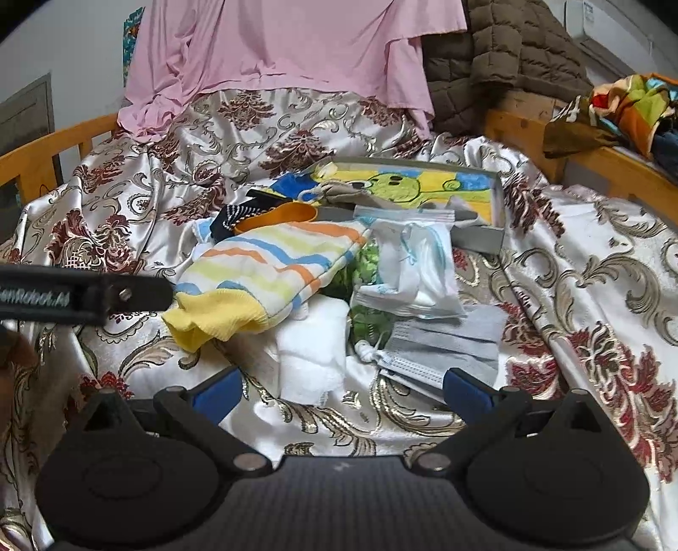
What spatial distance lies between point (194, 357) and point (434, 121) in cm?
87.0

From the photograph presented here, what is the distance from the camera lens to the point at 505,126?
632mm

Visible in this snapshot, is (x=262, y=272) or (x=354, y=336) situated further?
(x=354, y=336)

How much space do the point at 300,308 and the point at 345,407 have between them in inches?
3.07

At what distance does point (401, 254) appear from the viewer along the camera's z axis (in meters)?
0.191

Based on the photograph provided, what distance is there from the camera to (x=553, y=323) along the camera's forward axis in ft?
0.829

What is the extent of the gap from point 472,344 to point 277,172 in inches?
22.04

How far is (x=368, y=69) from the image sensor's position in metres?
0.896

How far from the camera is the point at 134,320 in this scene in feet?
0.770

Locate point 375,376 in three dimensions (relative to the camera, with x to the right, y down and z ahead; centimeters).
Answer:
(2.4, 5.9, 22.3)

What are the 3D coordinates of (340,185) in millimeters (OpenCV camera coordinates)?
(-4, -160, 440)

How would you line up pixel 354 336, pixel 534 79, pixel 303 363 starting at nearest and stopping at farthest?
pixel 303 363, pixel 354 336, pixel 534 79

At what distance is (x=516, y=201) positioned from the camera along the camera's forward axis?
390mm

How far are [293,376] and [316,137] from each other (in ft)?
2.032

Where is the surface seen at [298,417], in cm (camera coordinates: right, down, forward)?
(-3.2, 8.9, 21.4)

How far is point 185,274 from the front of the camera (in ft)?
0.748

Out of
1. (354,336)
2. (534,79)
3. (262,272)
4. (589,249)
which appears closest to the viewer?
(262,272)

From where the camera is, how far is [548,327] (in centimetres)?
24.5

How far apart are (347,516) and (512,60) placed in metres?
0.877

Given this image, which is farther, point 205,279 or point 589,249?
point 589,249

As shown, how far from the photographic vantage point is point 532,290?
1.017ft

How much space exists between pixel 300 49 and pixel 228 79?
0.895ft
